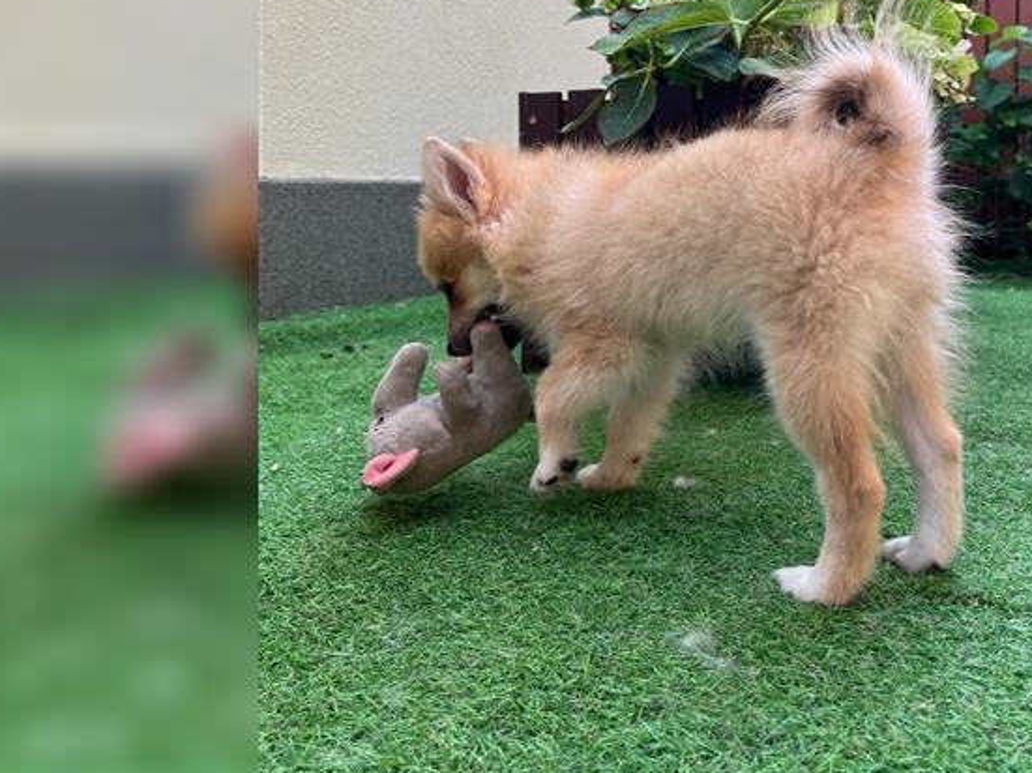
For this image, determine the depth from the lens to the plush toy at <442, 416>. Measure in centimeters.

It's about 77.7 cm away.

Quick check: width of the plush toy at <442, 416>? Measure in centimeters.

Roughly 9.0 cm.

